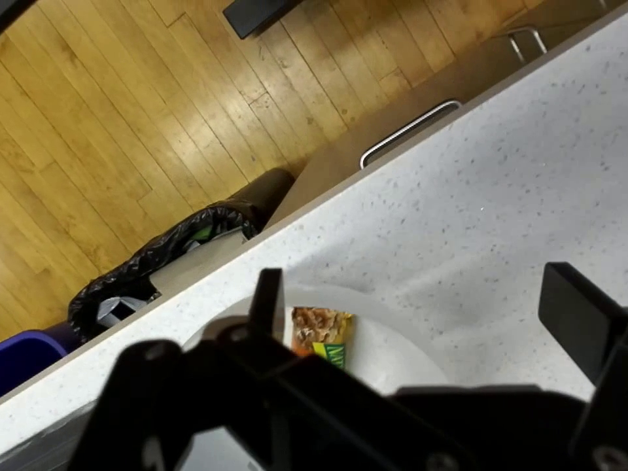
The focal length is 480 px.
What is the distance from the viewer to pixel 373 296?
355 millimetres

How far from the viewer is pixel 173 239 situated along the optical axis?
2.707 feet

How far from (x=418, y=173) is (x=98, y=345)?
0.288 metres

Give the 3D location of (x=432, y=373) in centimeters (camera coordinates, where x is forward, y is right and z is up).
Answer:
(35.2, 8.7, -10.1)

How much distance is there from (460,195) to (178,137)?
1.013 metres

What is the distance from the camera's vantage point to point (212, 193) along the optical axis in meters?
1.243

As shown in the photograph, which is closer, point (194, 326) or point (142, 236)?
point (194, 326)

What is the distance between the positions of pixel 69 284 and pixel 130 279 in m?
0.659

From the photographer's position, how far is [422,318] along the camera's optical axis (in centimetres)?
35.5

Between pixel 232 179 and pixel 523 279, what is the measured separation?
3.201ft

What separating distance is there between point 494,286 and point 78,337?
770 mm

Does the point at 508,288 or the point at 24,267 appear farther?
the point at 24,267

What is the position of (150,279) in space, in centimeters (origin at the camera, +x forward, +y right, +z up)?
(84.4, -28.6, -7.6)

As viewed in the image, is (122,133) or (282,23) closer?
(282,23)

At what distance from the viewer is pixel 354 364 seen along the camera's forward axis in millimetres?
373

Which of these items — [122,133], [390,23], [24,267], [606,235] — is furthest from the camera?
[24,267]

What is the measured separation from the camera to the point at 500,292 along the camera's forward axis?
0.339 meters

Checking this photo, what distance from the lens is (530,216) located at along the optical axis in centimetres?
31.8

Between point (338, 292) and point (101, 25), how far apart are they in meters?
1.093

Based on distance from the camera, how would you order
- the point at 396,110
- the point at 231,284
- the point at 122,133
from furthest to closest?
the point at 122,133, the point at 396,110, the point at 231,284

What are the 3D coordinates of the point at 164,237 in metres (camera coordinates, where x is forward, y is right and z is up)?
(0.836, -0.259, -0.003)

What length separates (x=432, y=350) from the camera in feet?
1.155

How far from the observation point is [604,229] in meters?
0.312
